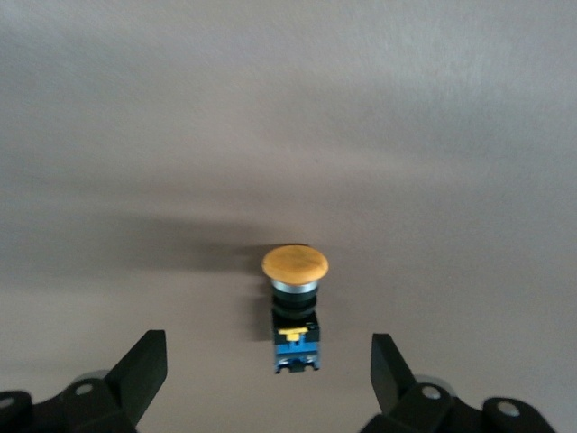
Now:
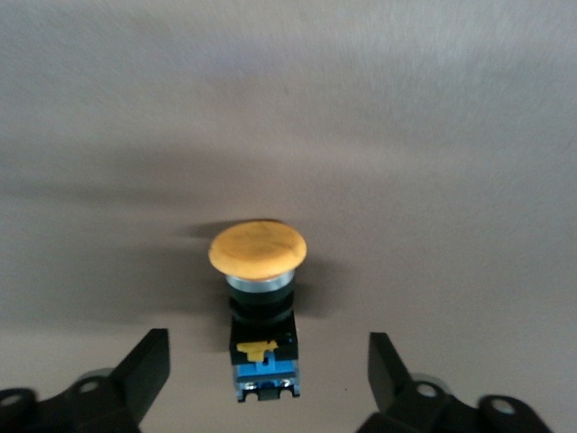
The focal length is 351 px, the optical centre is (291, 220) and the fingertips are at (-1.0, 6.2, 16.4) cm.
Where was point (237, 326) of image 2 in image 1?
[276, 316]
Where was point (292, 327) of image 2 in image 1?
[314, 319]
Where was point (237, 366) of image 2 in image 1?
[277, 346]
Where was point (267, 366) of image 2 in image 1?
[297, 346]
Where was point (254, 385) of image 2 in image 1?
[287, 361]
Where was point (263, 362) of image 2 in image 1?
[295, 342]
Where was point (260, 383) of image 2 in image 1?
[291, 359]
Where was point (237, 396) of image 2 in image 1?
[274, 369]
